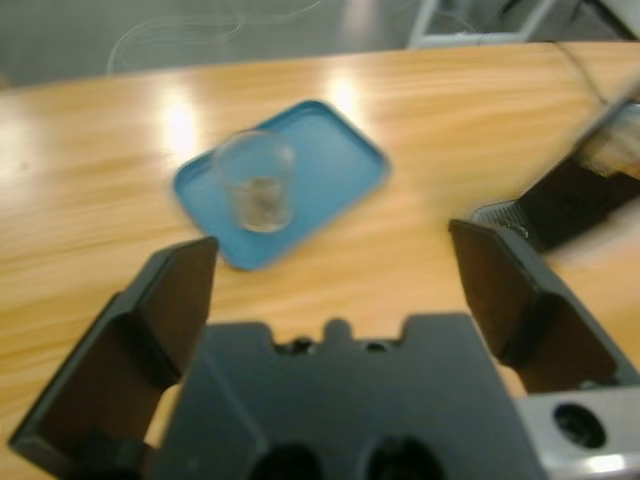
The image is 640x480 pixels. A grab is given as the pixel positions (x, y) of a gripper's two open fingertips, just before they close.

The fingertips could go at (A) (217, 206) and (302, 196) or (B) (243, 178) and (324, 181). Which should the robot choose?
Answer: A

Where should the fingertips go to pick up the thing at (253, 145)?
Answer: [[214, 179], [298, 177]]

